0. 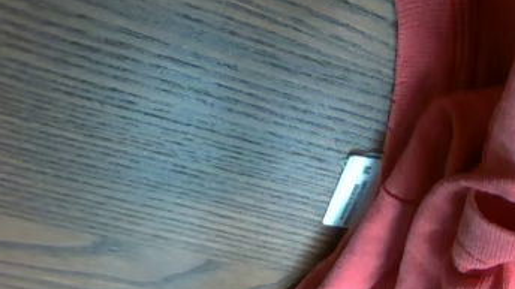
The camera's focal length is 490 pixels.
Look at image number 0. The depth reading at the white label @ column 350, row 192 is 16 centimetres.
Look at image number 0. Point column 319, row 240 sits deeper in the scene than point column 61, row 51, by 4 centimetres.
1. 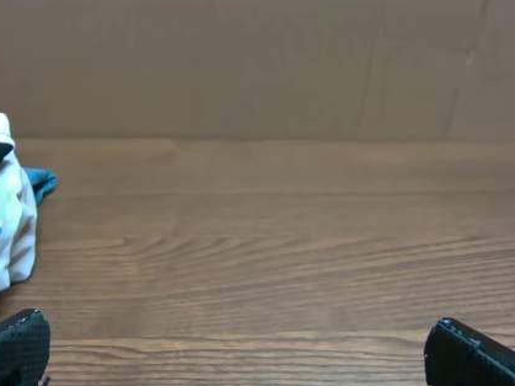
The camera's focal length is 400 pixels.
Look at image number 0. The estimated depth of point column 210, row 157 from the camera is 15 centimetres.
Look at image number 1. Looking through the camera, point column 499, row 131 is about 65 centimetres away.
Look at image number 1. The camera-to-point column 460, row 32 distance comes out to 57 centimetres.
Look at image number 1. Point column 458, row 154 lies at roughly 61 centimetres from the camera.
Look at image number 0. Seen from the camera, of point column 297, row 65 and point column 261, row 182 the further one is point column 261, row 182.
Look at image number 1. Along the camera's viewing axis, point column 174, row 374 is 27 centimetres out.
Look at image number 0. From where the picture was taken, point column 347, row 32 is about 13 centimetres away.
